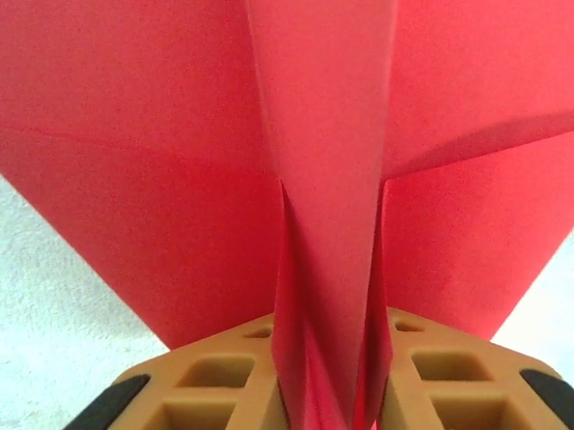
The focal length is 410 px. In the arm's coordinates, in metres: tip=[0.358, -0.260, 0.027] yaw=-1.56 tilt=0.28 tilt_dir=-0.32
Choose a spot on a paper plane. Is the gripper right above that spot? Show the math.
Paper plane: pixel (332, 119)
Where the gripper would land: (330, 326)
Offset right in the picture ≈ 0.001 m
Offset up in the picture ≈ 0.047 m
Picture right, in the arm's axes = (cos(yaw), sin(yaw)) = (cos(-1.56), sin(-1.56)) = (0.011, -1.000)
Picture up, in the arm's axes = (-sin(yaw), cos(yaw)) = (1.000, 0.011)
Move = offset right · picture right + offset up · picture up = 0.001 · (0.011, -1.000) + 0.047 · (1.000, 0.011) = (0.047, 0.000) m
Goal = tip + move = (0.358, -0.260) + (0.047, 0.000) = (0.405, -0.260) m
Length of the move = √(0.047² + 0.000²) = 0.047 m
Lined up (within 0.02 m)? 0.047 ≥ 0.02, so no
